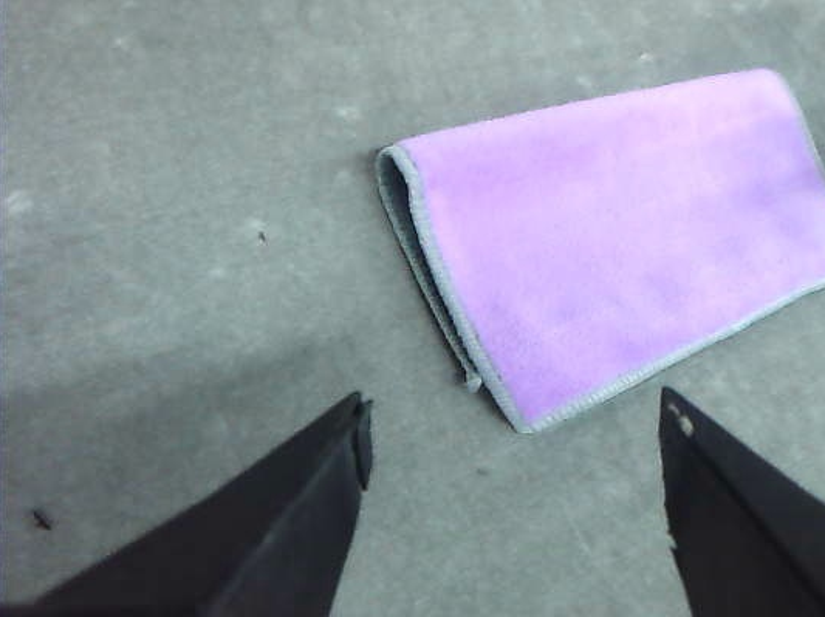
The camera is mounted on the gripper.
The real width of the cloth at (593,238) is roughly 5 in.
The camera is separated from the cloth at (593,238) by 12 in.
